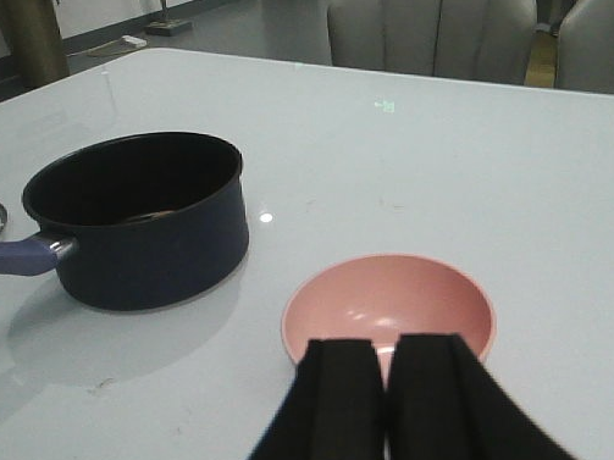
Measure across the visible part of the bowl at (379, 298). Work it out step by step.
Real size ≈ 13.2 cm
Opposite edges: (283, 332), (486, 296)
Apparent size = √((486 - 283)² + (332 - 296)²) = 206 px
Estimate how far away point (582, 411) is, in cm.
38.1
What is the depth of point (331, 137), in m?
0.764
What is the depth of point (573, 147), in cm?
71.5
